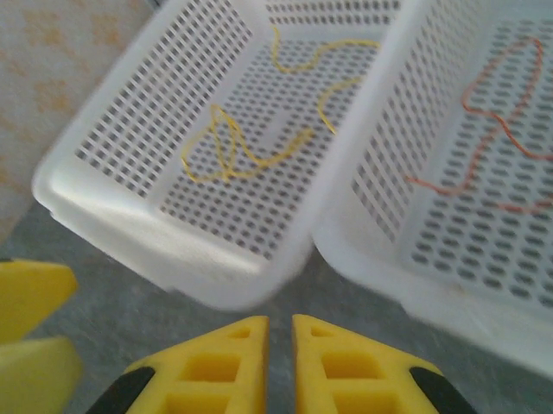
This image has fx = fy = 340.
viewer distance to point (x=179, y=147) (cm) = 38.0
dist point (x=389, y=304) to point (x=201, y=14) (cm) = 35.3
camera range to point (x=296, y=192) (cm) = 30.5
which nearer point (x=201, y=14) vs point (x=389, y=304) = point (x=389, y=304)
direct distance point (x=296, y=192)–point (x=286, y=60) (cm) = 18.1
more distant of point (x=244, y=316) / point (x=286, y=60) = point (x=286, y=60)
